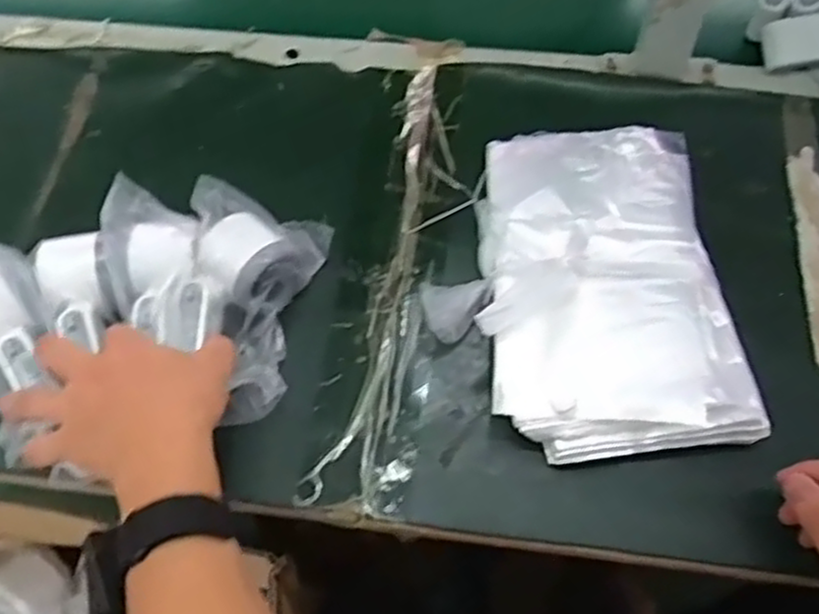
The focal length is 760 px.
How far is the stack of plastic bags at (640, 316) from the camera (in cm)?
53.3
